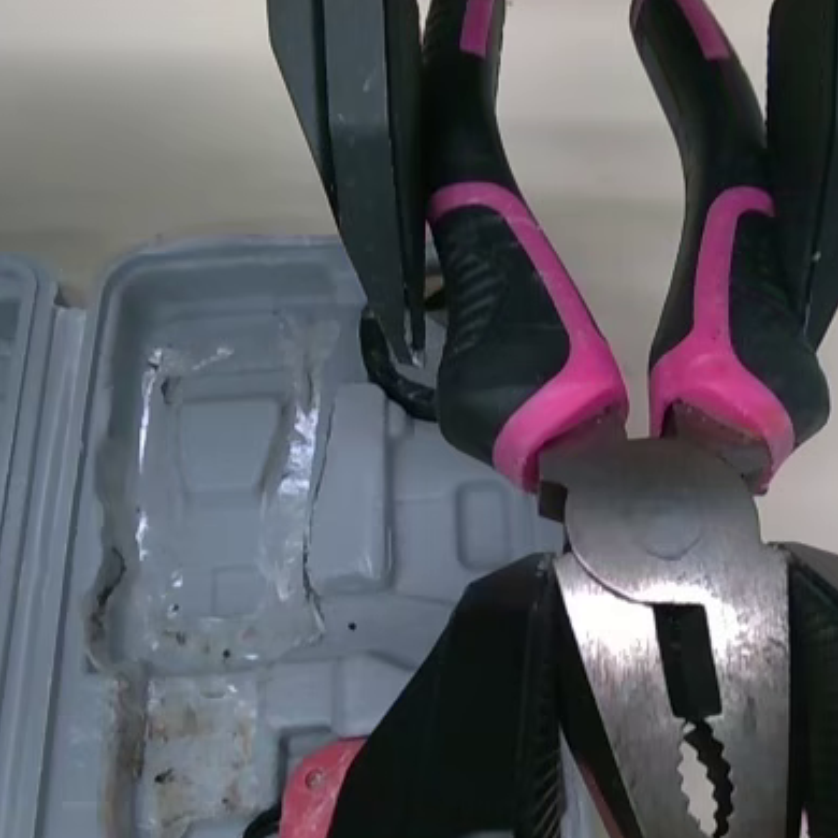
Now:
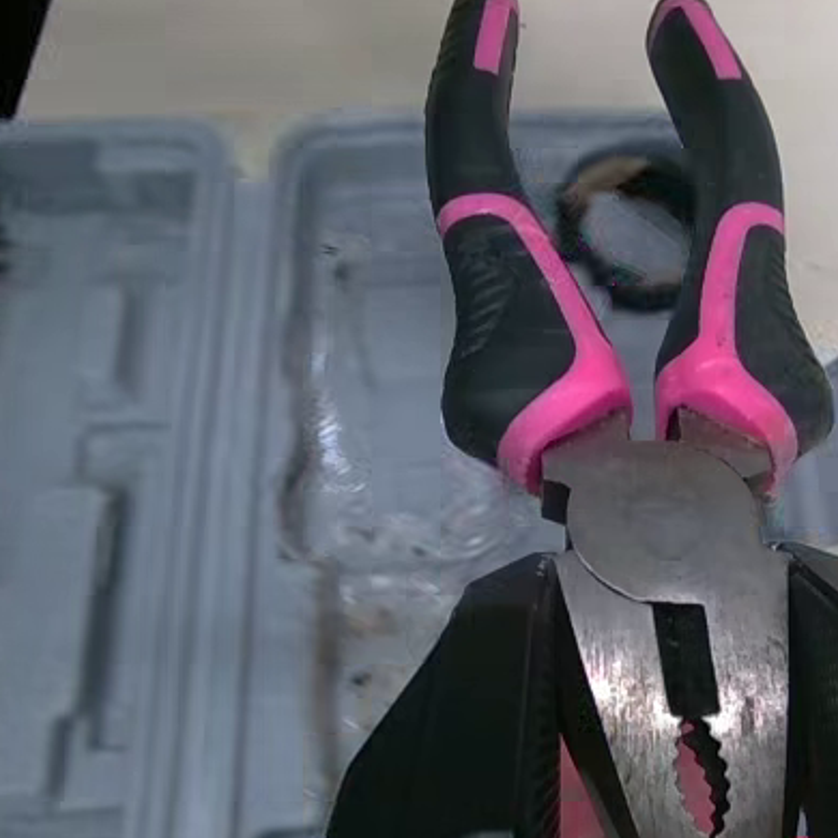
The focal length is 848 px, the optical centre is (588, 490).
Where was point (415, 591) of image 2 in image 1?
[220, 693]
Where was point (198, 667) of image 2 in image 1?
[4, 775]
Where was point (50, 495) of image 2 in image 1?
out of view
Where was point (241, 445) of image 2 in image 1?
[55, 563]
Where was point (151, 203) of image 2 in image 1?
out of view
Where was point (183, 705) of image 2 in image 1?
out of view
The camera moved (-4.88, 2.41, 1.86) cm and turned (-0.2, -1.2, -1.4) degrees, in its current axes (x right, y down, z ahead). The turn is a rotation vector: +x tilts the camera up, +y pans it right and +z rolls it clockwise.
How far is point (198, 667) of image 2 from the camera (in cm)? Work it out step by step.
Same point in image 1: (4, 775)
Lens distortion: too large to triangulate
Depth by eye ≈ 16.9 cm
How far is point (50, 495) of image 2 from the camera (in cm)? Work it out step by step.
Same point in image 1: out of view, so can't triangulate
Depth by eye ≈ 18.1 cm
